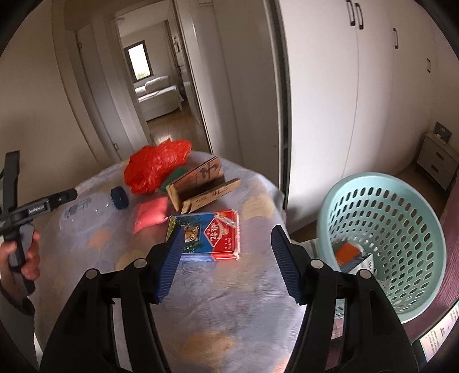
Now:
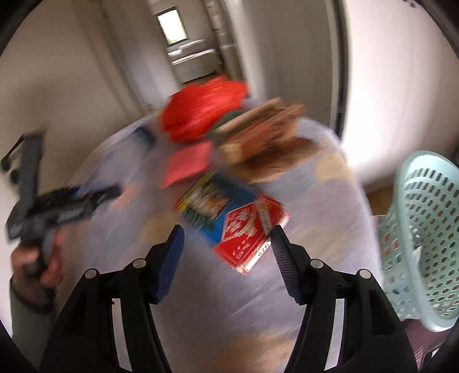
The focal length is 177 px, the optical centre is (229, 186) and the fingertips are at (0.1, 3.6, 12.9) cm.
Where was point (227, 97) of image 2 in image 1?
[175, 156]
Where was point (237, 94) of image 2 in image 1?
[182, 153]
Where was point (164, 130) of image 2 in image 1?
[127, 185]
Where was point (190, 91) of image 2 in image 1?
[146, 152]
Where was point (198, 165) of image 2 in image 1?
[159, 214]
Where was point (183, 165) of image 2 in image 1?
[144, 215]
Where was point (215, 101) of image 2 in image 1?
[166, 159]
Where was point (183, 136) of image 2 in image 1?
[142, 190]
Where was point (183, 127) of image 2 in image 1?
[142, 182]
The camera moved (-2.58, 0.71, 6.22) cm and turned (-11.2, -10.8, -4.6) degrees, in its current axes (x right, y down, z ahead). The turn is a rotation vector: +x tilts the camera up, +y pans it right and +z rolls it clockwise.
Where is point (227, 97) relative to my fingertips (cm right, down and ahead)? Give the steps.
In image 1: (175, 156)
Lens distortion: too large to triangulate
Depth by eye ≈ 20.9 cm
Right of the camera ≈ -0.3 cm
Down from the camera ≈ -11.4 cm
Offset = (right, down, depth) − fingertips = (-0.3, -11.4, 20.9) − (0.1, 3.6, 12.9) = (-0.4, -15.0, 8.0) cm
Would the fingertips close on that exact spot? no
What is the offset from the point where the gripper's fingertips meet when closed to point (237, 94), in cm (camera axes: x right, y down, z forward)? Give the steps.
In image 1: (182, 153)
Lens distortion: too large to triangulate
Depth by eye ≈ 21.5 cm
Right of the camera ≈ 1.1 cm
Down from the camera ≈ -12.2 cm
Offset = (right, down, depth) − fingertips = (1.1, -12.2, 21.5) − (0.1, 3.6, 12.9) = (1.0, -15.8, 8.6) cm
Would the fingertips close on that exact spot? no
